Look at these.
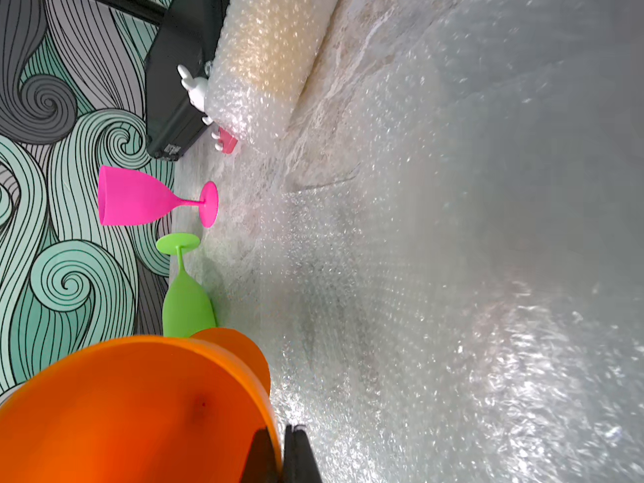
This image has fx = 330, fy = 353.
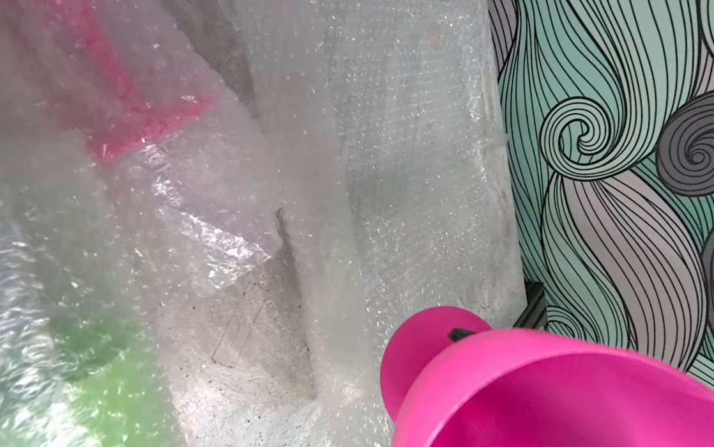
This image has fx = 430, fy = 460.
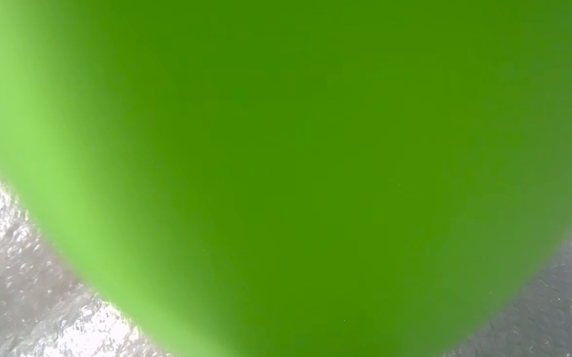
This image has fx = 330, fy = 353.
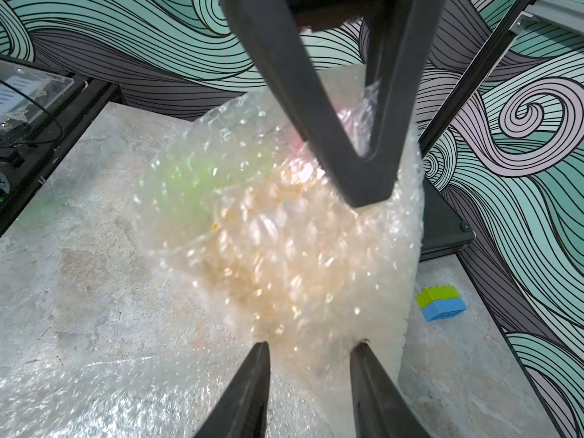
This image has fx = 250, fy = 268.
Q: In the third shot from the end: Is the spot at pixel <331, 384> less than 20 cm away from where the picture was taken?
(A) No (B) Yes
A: (A) No
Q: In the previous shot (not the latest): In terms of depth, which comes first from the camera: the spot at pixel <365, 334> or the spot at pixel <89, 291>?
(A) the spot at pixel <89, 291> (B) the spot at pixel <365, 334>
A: (B) the spot at pixel <365, 334>
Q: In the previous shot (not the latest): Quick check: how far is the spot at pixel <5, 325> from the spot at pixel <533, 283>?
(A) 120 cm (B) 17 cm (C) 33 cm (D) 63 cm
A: (C) 33 cm
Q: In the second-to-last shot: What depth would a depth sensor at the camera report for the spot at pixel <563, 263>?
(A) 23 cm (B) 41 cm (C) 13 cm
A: (A) 23 cm
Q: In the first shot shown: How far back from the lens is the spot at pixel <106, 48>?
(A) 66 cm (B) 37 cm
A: (A) 66 cm
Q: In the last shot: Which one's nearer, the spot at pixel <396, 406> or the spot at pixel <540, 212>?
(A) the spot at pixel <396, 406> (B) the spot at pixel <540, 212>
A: (A) the spot at pixel <396, 406>
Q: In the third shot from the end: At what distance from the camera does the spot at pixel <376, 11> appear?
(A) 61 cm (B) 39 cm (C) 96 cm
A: (B) 39 cm
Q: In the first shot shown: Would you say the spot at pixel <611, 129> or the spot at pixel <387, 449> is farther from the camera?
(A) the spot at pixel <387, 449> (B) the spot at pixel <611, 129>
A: (A) the spot at pixel <387, 449>
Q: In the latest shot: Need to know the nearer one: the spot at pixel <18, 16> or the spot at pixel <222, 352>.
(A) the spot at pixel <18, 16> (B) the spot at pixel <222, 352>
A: (B) the spot at pixel <222, 352>
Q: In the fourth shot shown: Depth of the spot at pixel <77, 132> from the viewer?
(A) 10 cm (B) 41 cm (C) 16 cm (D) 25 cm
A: (B) 41 cm
